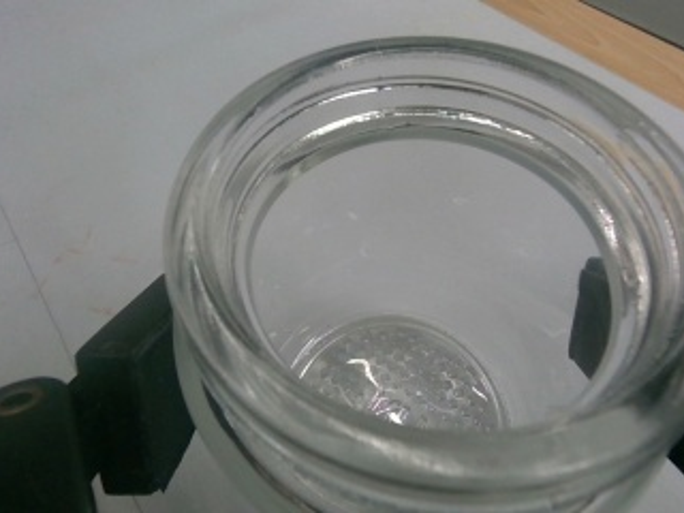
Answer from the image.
As far as I can tell, the point at column 169, row 22 is 28.8 centimetres from the camera.
In camera coordinates, the point at column 593, row 67 has a depth of 25.8 centimetres.
The nearer to the camera, of the point at column 157, row 274 and the point at column 648, row 86, is the point at column 157, row 274.
For the point at column 30, row 22 versus the point at column 125, row 405, closer to the camera is the point at column 125, row 405.
In this image, the depth of the point at column 69, row 304 is roughly 17.4 centimetres.
